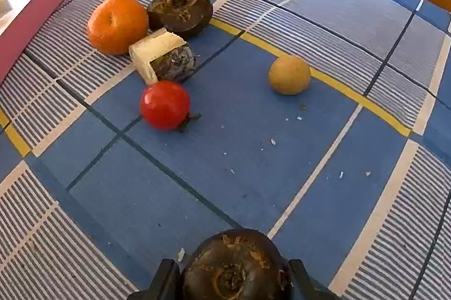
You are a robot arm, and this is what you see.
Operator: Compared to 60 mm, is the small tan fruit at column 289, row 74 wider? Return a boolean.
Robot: false
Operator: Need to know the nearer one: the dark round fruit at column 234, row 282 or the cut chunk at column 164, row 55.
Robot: the dark round fruit
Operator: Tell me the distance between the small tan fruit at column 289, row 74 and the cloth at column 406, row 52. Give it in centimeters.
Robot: 11.8 cm
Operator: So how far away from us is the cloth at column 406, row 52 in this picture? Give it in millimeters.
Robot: 187 mm
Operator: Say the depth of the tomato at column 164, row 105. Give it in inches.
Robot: 5.6 in
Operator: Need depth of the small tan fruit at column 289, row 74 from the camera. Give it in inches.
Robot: 6.1 in
